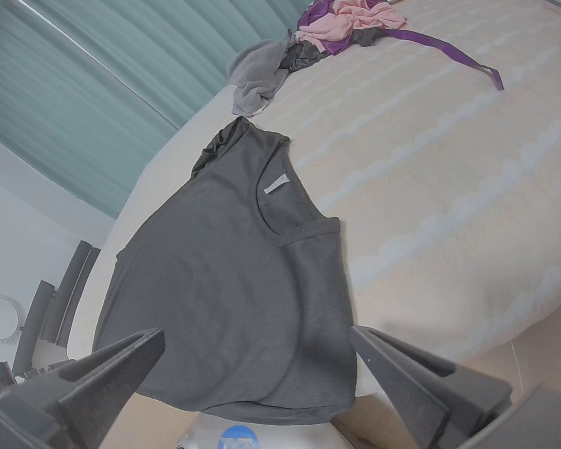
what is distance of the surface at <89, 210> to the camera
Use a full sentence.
In this image, the depth of the surface at <89, 210> is roughly 1.87 meters.
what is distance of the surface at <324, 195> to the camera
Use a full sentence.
In this image, the depth of the surface at <324, 195> is roughly 0.20 meters.
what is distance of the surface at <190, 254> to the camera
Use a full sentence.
In this image, the depth of the surface at <190, 254> is roughly 0.27 meters.
